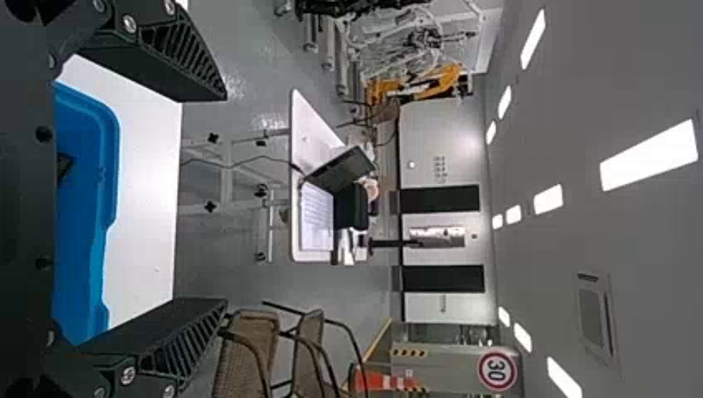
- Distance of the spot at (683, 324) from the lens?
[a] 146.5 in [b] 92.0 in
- [b] 92.0 in
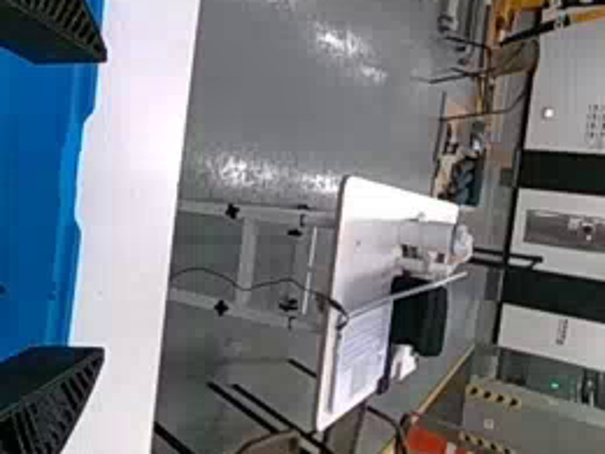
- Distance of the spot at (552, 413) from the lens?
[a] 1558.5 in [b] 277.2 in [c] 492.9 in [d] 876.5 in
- [b] 277.2 in
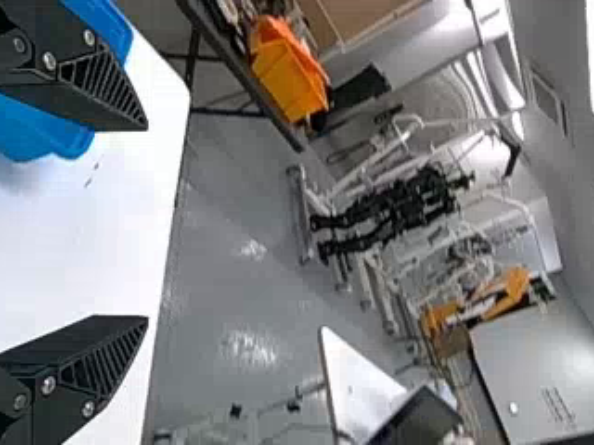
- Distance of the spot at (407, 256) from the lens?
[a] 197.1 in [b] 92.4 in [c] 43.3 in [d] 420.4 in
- [a] 197.1 in
